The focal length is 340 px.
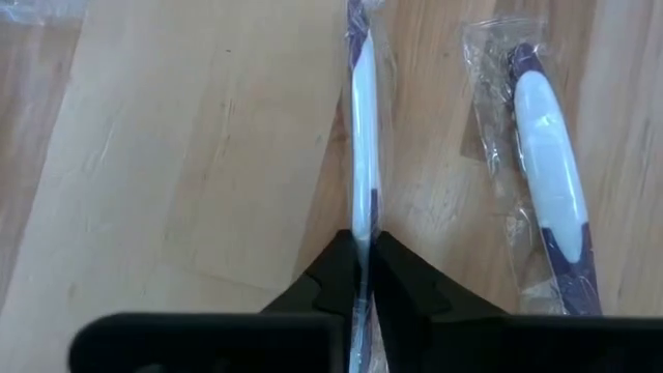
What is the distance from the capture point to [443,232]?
3.67 inches

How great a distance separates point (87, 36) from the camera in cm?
9.0

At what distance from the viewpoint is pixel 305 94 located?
3.60 inches

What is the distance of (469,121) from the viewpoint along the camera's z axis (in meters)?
0.09

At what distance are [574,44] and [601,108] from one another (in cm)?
1.9

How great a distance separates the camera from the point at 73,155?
90 millimetres

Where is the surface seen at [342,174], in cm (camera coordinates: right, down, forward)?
(0.3, -0.3, 9.2)

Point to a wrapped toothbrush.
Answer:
(361, 123)

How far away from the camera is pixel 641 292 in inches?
3.72

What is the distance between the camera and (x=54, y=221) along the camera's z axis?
91mm

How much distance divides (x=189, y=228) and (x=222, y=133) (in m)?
0.03

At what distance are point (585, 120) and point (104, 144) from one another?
0.13 meters

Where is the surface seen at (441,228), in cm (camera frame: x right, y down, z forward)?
(3.0, 1.1, 9.3)

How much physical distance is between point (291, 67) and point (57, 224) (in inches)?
3.01

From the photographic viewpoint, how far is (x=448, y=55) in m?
0.09
